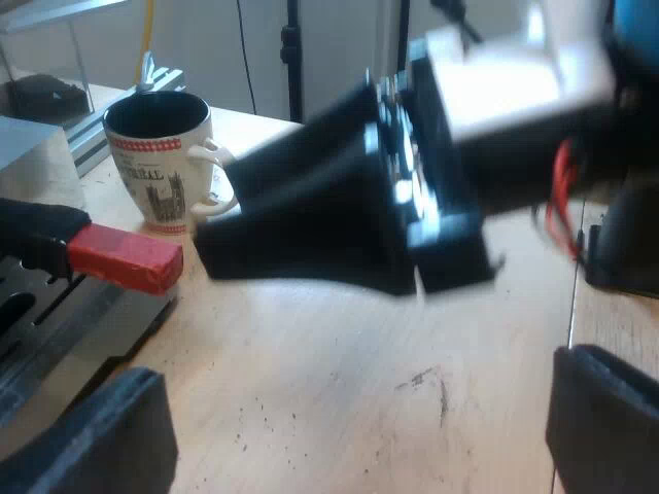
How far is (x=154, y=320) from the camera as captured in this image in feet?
1.48

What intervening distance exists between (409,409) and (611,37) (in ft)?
0.86

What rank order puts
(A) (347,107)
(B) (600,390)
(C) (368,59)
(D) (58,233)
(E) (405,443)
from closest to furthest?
(B) (600,390) → (A) (347,107) → (D) (58,233) → (E) (405,443) → (C) (368,59)

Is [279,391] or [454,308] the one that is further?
[454,308]

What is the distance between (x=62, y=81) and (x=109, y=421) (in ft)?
2.23

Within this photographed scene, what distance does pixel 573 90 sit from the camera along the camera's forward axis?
0.616ft

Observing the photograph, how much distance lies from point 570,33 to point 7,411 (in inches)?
12.32

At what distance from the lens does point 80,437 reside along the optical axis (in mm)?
91

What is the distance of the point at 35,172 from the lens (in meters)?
0.49

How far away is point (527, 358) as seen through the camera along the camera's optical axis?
430 millimetres

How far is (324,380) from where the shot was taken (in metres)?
0.41

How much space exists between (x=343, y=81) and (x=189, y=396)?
88.4 centimetres

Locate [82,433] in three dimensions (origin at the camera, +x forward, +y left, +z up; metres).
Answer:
(0.092, 0.037, -0.025)

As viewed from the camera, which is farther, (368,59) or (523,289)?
(368,59)

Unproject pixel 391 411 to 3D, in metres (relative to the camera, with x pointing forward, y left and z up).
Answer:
(0.393, -0.034, -0.093)

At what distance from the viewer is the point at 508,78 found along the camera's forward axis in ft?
0.65

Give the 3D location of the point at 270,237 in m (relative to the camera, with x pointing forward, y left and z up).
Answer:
(0.238, 0.026, 0.010)

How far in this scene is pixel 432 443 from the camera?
37.6 cm

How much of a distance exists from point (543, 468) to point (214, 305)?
0.25 meters

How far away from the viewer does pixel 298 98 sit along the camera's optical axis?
116.2cm

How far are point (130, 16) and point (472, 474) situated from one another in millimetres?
1027

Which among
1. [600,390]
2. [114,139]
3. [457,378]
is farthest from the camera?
[114,139]

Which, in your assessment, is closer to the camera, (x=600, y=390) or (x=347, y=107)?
(x=600, y=390)
